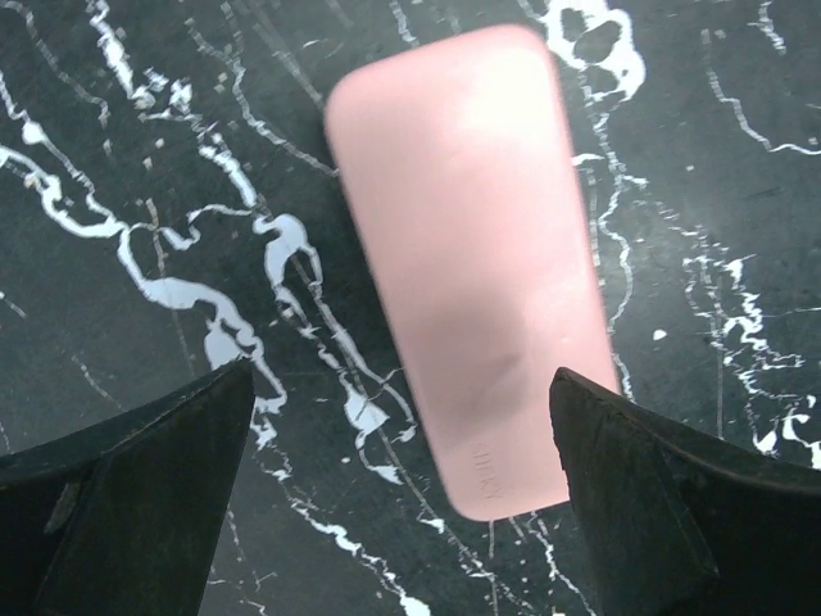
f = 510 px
[INFO] the pink case seen at (449, 137) length: 159mm.
[INFO] the pink case seen at (449, 137) z-depth: 146mm.
[INFO] the pink case seen at (449, 137) width across: 67mm.
